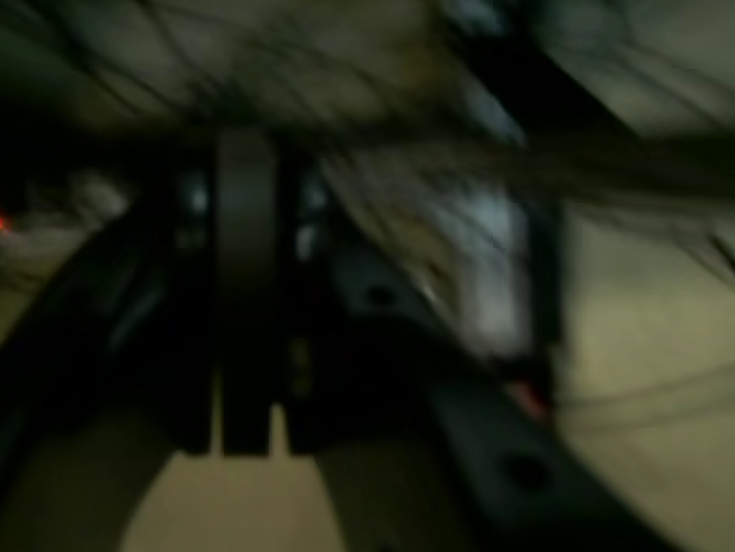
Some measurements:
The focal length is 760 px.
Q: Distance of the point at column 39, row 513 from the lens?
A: 6.6 centimetres, roughly.
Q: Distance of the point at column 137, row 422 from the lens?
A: 8.9 centimetres, roughly.
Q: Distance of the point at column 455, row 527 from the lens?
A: 6.8 centimetres, roughly.
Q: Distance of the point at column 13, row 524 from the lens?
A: 6.0 centimetres, roughly.
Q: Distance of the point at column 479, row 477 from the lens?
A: 6.6 centimetres, roughly.
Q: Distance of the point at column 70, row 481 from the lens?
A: 7.2 centimetres, roughly.
